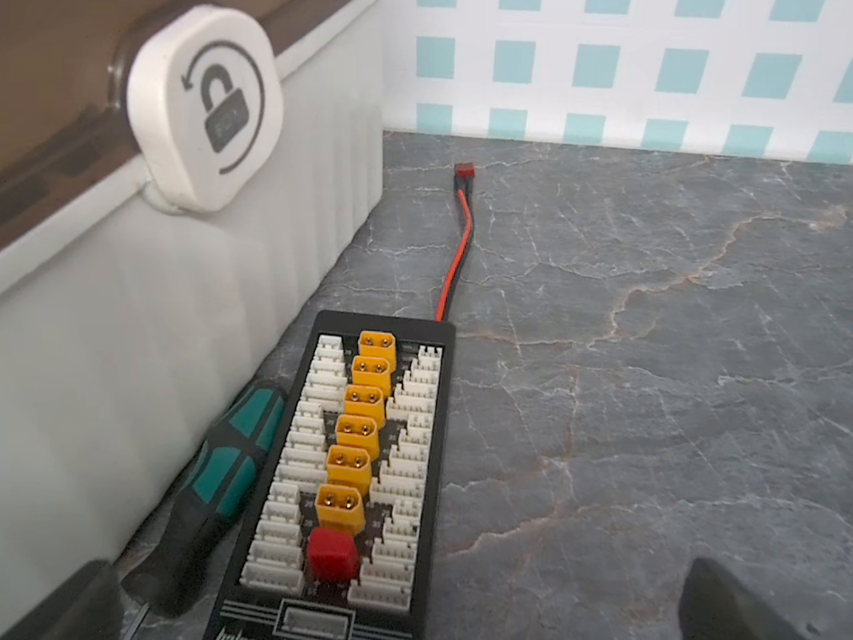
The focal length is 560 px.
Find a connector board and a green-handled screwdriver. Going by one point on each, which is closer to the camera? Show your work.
Connector board: pixel (317, 625), depth ≈ 17.3 cm
Green-handled screwdriver: pixel (238, 440), depth ≈ 21.3 cm
Depths: 17.3 < 21.3
Closer to the camera: connector board
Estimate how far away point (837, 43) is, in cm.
38.0
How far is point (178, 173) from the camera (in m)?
0.147
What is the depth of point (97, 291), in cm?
14.8
